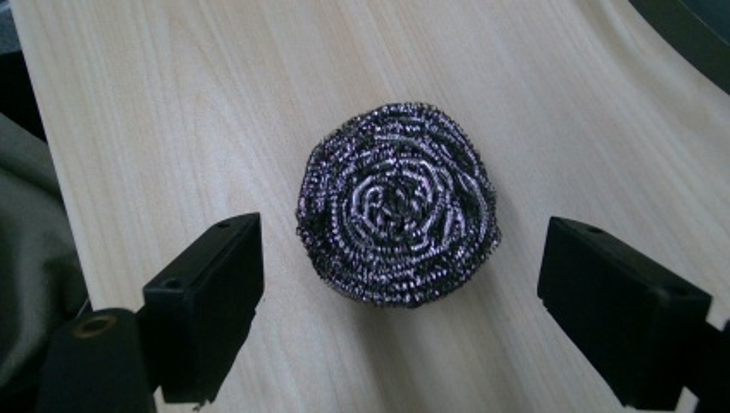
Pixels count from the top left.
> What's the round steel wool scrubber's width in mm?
53 mm.
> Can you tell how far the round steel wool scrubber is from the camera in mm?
97 mm.
